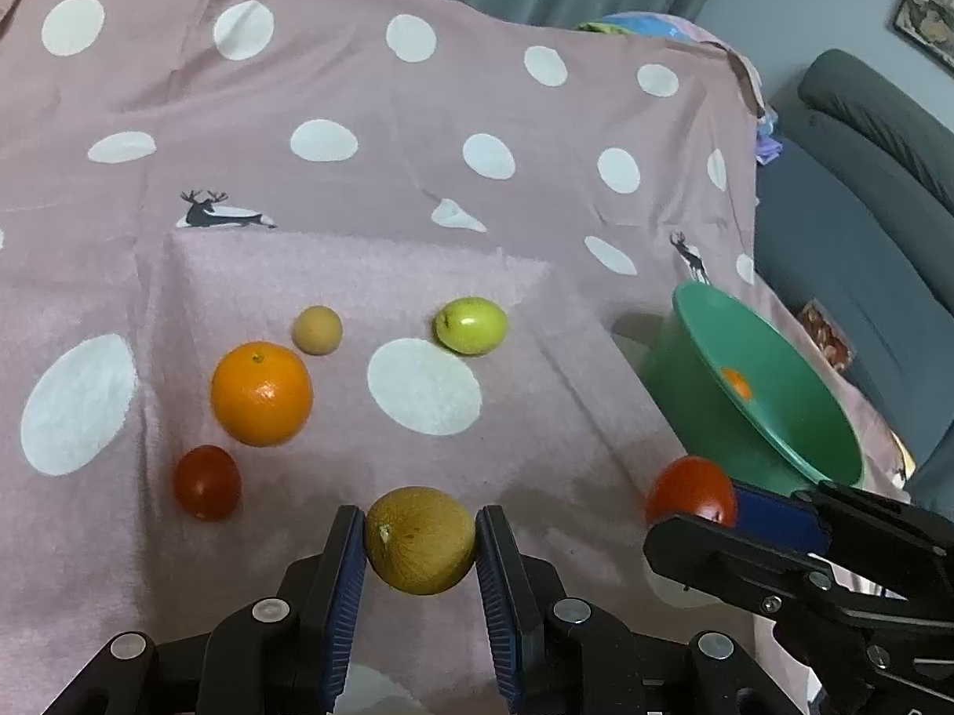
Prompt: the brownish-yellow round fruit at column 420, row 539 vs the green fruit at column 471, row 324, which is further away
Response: the green fruit

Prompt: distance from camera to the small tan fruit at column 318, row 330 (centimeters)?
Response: 25.0 cm

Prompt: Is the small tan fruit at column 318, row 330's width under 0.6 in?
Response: no

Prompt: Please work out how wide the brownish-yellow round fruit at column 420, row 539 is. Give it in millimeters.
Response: 26 mm

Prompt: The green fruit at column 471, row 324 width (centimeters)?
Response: 4.8 cm

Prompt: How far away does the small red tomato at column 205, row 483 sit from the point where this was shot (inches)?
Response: 6.6 in

